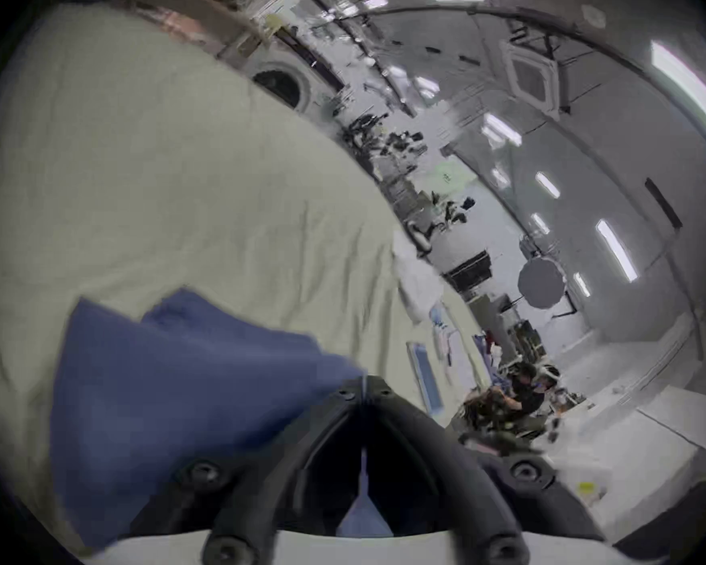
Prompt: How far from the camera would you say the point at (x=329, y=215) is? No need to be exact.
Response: 45 centimetres.

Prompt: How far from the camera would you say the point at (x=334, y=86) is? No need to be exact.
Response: 107 centimetres.

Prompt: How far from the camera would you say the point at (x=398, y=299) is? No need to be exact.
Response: 49 centimetres.

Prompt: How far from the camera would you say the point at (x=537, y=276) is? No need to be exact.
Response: 278 centimetres.

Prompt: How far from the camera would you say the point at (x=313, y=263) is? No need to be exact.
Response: 32 centimetres.

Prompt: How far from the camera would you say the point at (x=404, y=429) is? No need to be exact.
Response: 7 centimetres.

